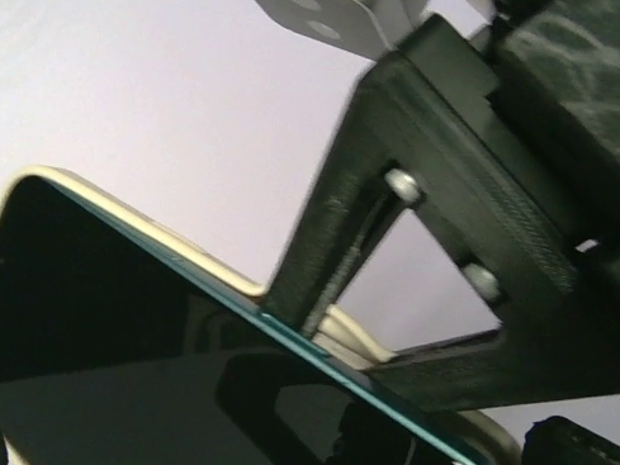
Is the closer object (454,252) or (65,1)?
(454,252)

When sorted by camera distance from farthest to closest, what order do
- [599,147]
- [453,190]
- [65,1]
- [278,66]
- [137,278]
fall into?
[278,66] > [65,1] > [137,278] > [453,190] > [599,147]

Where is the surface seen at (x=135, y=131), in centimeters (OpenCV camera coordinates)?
(-13.1, -7.6, 40.2)

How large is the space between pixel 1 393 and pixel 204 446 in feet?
0.228

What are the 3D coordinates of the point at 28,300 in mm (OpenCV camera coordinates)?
(-76, 18, 141)

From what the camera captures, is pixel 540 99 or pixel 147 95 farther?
pixel 147 95

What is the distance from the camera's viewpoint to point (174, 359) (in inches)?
4.73

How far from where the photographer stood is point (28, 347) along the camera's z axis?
14.0 cm

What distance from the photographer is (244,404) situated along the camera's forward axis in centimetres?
11.3

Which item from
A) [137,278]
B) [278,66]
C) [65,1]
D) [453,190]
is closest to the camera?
[453,190]

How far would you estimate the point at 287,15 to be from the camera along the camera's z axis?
15.2 centimetres

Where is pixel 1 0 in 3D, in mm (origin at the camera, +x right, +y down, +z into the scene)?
(-219, -166, 373)

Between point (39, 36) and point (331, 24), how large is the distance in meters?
0.325

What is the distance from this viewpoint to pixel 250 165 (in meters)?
0.430

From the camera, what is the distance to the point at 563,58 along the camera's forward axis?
70mm

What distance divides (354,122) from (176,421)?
0.247 ft

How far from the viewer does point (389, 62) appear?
93 mm

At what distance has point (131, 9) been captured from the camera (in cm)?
40.3

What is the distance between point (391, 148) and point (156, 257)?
2.34 inches

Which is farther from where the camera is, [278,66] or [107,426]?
[278,66]

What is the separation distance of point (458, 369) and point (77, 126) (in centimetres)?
36.6

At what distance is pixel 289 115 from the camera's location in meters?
0.442

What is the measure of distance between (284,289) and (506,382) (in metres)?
0.045
